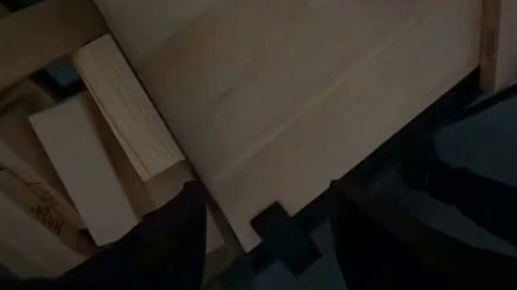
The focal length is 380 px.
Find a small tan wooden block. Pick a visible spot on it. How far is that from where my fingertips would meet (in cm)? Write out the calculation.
Where the fingertips would meet: at (270, 196), depth: about 11.0 cm
Small tan wooden block: at (18, 44), depth: about 15.6 cm
Forward = object depth - fingertip depth = 15.6 - 11.0 = 4.6 cm
Right of the fingertips: about -10.2 cm
Down from the fingertips: about -5.5 cm
Total distance = sqrt(forward^2 + right^2 + down^2) = sqrt(4.6^2 + (-10.2)^2 + (-5.5)^2) = 12.5 cm
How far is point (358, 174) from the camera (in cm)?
27.3
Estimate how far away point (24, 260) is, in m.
0.194
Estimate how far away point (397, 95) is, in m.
0.260
